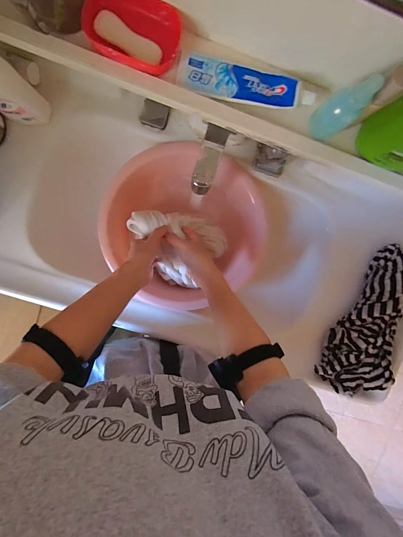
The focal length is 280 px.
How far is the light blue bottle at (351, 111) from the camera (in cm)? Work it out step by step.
Endpoints: (310, 135), (383, 75)
Actual size ≈ 11.6 cm
Size in the image = √((383 − 310)² + (135 − 75)²) = 94 px
Depth = focal length × actual size / size in the image = 280 × 11.6 / 94 = 34.6 cm
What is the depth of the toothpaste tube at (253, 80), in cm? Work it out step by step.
Endpoints: (178, 67), (314, 103)
Actual size ≈ 18.9 cm
Size in the image = √((314 − 178)² + (103 − 67)²) = 141 px
Depth = focal length × actual size / size in the image = 280 × 18.9 / 141 = 37.5 cm
